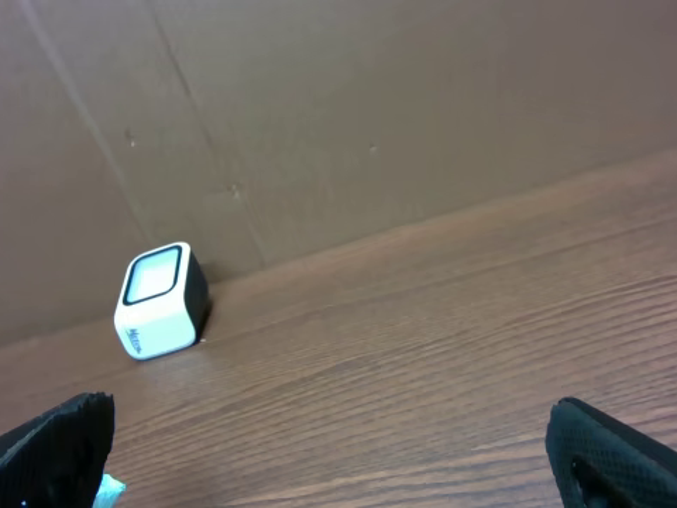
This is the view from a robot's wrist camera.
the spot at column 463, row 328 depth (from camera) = 39.8 cm.
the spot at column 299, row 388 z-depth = 39.7 cm.
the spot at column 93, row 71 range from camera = 54.6 cm.
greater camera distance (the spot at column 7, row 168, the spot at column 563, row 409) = The spot at column 7, row 168.
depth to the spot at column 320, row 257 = 62.3 cm.
